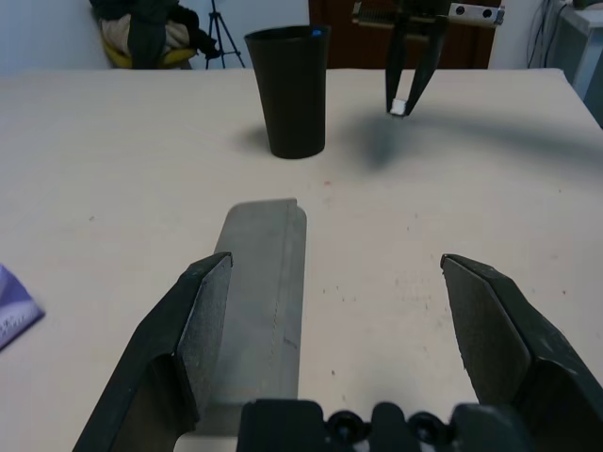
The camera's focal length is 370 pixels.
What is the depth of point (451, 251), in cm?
24.6
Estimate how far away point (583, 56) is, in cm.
108.5
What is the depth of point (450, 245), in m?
0.25
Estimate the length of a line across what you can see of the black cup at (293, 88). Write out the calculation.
Real span ≈ 13.2 cm
Edges: (287, 27), (300, 157)
Span in pixels = √((300 - 287)² + (157 - 27)²) = 131 px
